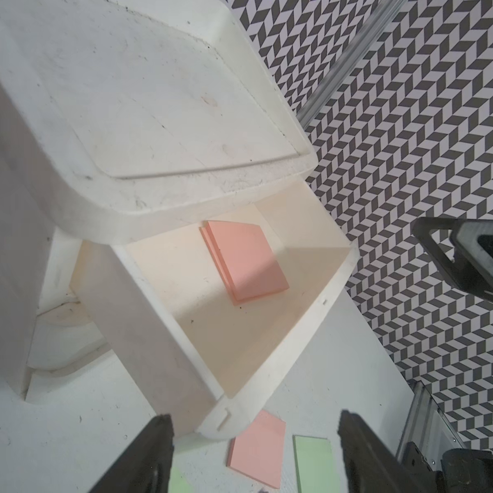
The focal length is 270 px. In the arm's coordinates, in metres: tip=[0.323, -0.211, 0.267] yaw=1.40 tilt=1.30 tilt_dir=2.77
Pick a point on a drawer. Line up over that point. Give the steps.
Drawer: at (159, 310)
Going straight down, the gripper lands at: (209, 439)
Gap right in the picture ≈ -0.032 m
Gap up in the picture ≈ 0.043 m
Picture right, in the arm's axes = (cos(yaw), sin(yaw)) = (cos(1.40), sin(1.40)) = (0.170, 0.985)
Picture up, in the arm's axes = (-sin(yaw), cos(yaw)) = (-0.985, 0.170)
Move = gap right · picture right + gap up · picture up = -0.032 · (0.170, 0.985) + 0.043 · (-0.985, 0.170) = (-0.048, -0.024) m
Target = tip + move = (0.323, -0.211) + (-0.048, -0.024) = (0.275, -0.235) m
Distance to move = √((-0.048)² + (-0.024)²) = 0.054 m
Lined up before moving (within 0.02 m)? 0.054 ≥ 0.02, so no
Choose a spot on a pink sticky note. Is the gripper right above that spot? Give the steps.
Pink sticky note: at (247, 259)
Going straight down, the gripper lands at: (209, 439)
Gap right in the picture ≈ 0.054 m
Gap up in the picture ≈ 0.165 m
Picture right, in the arm's axes = (cos(yaw), sin(yaw)) = (cos(1.40), sin(1.40)) = (0.170, 0.985)
Picture up, in the arm's axes = (-sin(yaw), cos(yaw)) = (-0.985, 0.170)
Move = gap right · picture right + gap up · picture up = 0.054 · (0.170, 0.985) + 0.165 · (-0.985, 0.170) = (-0.153, 0.081) m
Target = tip + move = (0.323, -0.211) + (-0.153, 0.081) = (0.170, -0.130) m
Distance to move = √((-0.153)² + 0.081²) = 0.173 m
Lined up (within 0.02 m)? 0.173 ≥ 0.02, so no
